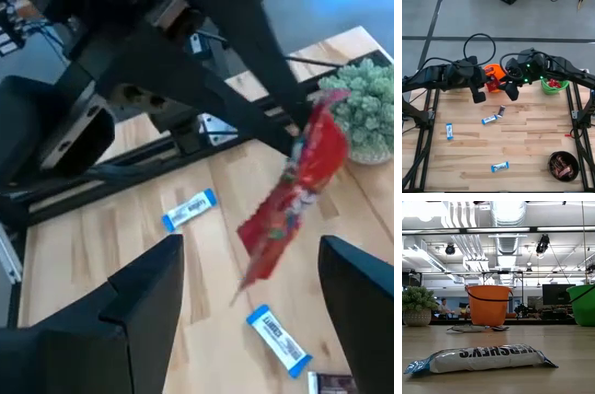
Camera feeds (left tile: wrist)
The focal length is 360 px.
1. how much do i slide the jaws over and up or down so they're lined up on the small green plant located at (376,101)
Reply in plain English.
Move the gripper 18 centimetres right and 1 centimetre up.
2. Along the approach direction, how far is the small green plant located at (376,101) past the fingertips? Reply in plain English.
About 38 centimetres, forward only.
